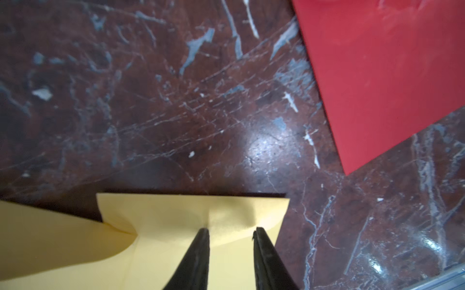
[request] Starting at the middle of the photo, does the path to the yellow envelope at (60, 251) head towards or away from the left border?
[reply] Towards.
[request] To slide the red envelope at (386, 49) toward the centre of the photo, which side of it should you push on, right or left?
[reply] Right.
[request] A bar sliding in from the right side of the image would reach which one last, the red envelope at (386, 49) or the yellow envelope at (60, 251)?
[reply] The yellow envelope.
